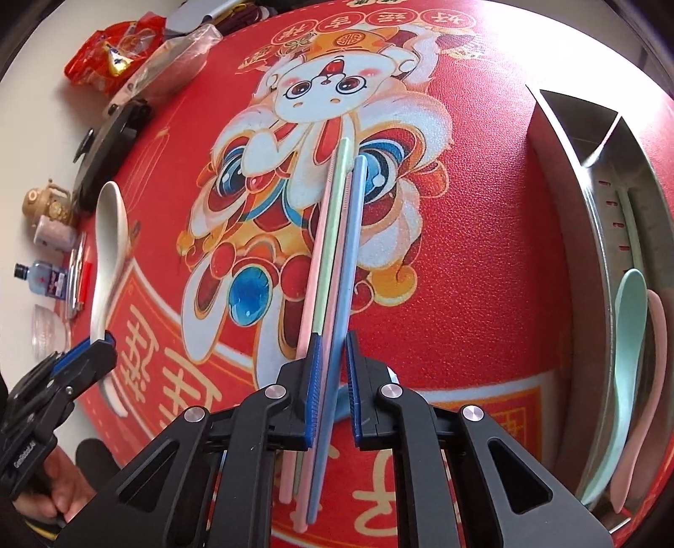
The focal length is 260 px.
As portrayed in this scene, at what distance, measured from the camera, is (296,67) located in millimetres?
211

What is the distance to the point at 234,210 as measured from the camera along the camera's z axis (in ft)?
0.601

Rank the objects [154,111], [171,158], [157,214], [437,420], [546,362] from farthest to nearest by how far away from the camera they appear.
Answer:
[154,111], [171,158], [157,214], [546,362], [437,420]

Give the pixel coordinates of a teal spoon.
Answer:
(628, 337)

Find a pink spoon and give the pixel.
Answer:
[656,379]

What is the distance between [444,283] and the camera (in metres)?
0.125

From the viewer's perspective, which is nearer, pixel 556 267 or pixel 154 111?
pixel 556 267

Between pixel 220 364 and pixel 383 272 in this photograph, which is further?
pixel 220 364

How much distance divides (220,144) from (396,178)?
0.586ft

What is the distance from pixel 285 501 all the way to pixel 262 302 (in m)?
0.125

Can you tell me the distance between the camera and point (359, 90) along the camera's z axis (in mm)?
173

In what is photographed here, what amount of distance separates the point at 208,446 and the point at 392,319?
0.334 ft

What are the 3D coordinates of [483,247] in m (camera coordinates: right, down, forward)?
(0.080, -0.017, 0.121)

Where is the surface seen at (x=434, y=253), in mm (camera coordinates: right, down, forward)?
(54, -14, 130)

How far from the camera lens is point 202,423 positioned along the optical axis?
0.060 meters

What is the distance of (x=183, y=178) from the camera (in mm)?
223

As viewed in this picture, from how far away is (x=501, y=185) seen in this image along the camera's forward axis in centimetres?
12.3

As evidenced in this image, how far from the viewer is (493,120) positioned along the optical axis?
13.1 centimetres

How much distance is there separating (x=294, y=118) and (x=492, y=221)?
6.76 inches
